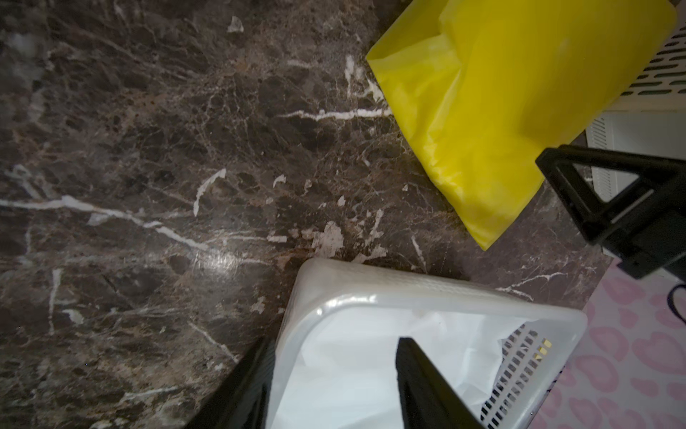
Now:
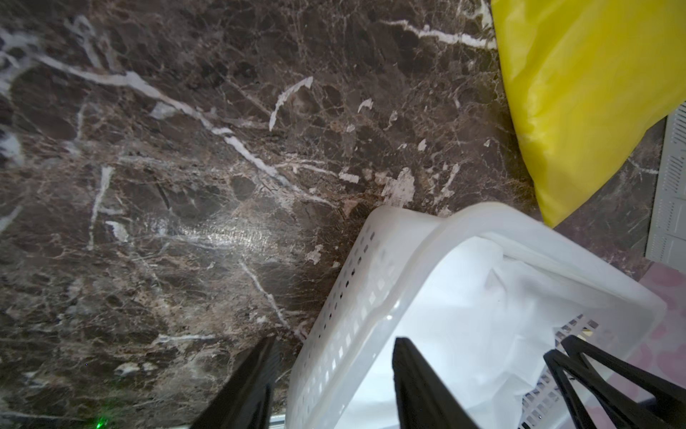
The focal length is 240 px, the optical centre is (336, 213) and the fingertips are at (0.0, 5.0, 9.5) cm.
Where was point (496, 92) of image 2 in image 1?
[403, 146]
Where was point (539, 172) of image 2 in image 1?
[457, 206]
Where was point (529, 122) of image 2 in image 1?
[432, 170]
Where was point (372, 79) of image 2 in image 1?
[280, 159]
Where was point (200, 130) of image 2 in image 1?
[133, 227]
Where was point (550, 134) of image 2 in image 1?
[455, 177]
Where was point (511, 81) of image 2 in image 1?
[409, 140]
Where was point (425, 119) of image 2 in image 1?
[339, 180]
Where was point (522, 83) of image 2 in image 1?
[417, 142]
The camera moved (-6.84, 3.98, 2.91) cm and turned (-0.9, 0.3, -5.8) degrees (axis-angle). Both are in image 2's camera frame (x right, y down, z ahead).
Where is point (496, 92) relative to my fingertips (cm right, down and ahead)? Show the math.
In image 1: (403, 146)
Lens distortion: small
Corrected for the turn = (403, 146) rotated by (0.9, -0.3, 5.8) degrees = (409, 149)
Parallax in x = 409 - 496 = -87 px
Pixels from centre = 409 - 336 = 73 px
Depth = (focal length × move right - pixels from centre × move ahead) / parallax = (240 × (-6.84) - 73 × 2.91) / (-87) = (-1641.6 - 212.43) / (-87) = -1854.03 / (-87) = 21.3 cm
Right of the camera ≈ 14.3 cm
Down from the camera ≈ -10.1 cm
Offset = (right, down, depth) - fingertips = (14.3, -10.1, 21.3) - (0.0, 5.0, 9.5) = (14.3, -15.1, 11.8) cm
Is that point where the fingertips would close? no
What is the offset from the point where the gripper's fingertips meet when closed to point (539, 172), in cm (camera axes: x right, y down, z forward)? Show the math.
In image 1: (457, 206)
Lens distortion: small
Corrected for the turn = (457, 206) rotated by (0.9, -0.3, 5.8) degrees = (456, 214)
Parallax in x = 456 - 539 = -83 px
Pixels from centre = 456 - 336 = 120 px
Depth = (focal length × move right - pixels from centre × move ahead) / parallax = (240 × (-6.84) - 120 × 2.91) / (-83) = (-1641.6 - 349.2) / (-83) = -1990.8 / (-83) = 24.0 cm
Right of the camera ≈ 20.3 cm
Down from the camera ≈ -3.9 cm
Offset = (right, down, depth) - fingertips = (20.3, -3.9, 24.0) - (0.0, 5.0, 9.5) = (20.3, -8.9, 14.5) cm
Is that point where the fingertips would close? no
